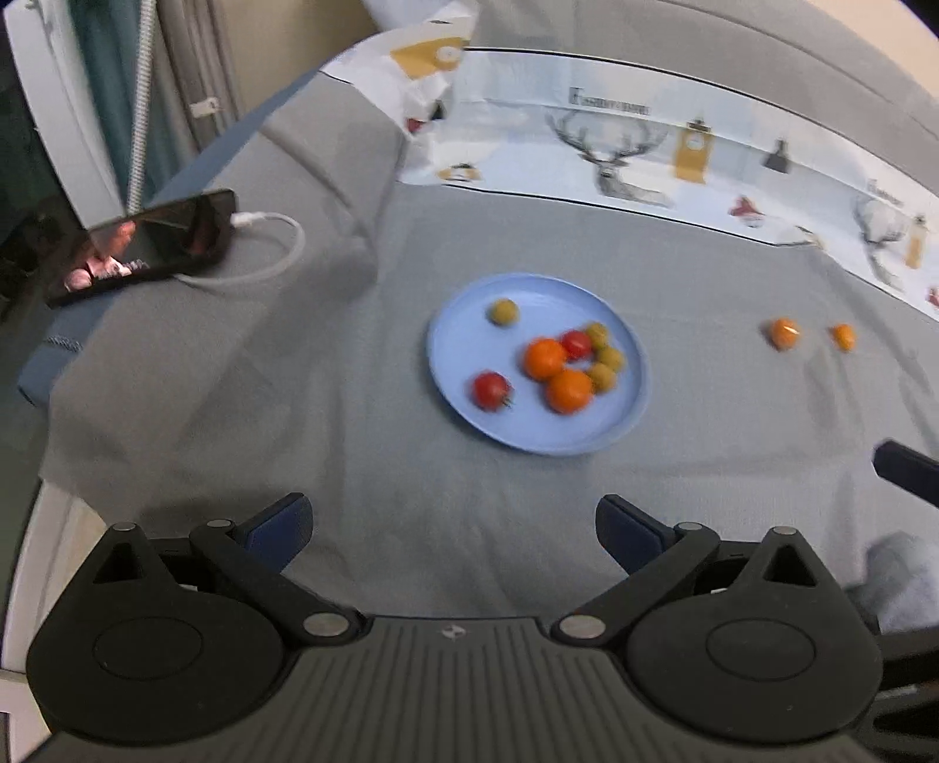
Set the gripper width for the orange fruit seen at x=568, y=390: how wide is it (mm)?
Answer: 40 mm
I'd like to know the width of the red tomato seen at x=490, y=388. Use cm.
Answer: 3.0 cm
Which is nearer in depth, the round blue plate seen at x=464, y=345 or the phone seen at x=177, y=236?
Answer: The phone
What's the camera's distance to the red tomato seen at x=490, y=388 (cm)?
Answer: 34.5 cm
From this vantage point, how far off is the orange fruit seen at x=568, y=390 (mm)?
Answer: 342 mm
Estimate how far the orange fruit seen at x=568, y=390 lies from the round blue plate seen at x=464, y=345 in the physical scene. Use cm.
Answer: 10.2 cm
